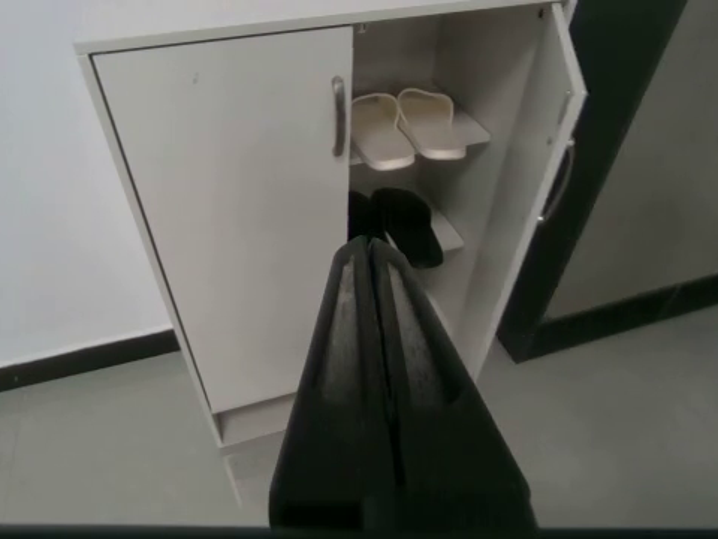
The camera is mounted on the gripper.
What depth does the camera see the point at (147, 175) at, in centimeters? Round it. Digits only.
49
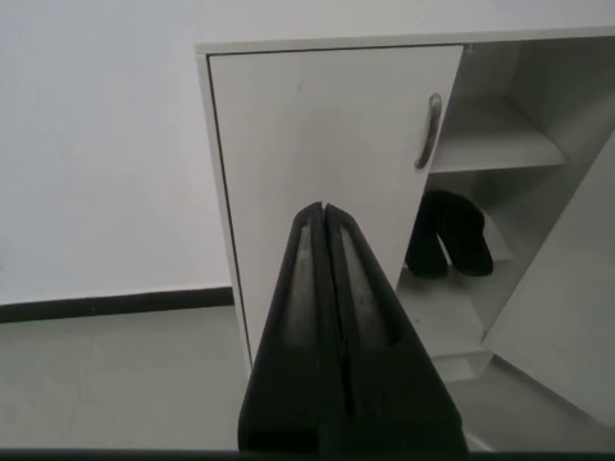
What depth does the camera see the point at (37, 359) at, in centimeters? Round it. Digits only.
97
